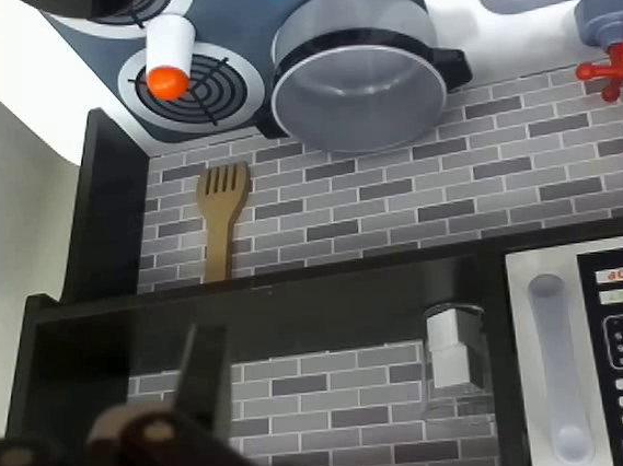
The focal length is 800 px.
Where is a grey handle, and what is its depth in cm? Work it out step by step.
Position in the image: (572, 441)
Edge pixels: (546, 274), (575, 465)
Apparent size = sqrt((575 - 546)^2 + (465 - 274)^2) = 193 px
True size: about 9.6 cm
Distance = focal length * true size / apparent size = 800 * 9.6 / 193 = 39.8 cm
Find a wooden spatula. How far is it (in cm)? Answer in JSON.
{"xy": [221, 191], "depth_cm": 69.6}
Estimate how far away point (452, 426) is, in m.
0.548
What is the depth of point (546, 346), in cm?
40.9
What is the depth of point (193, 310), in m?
0.539
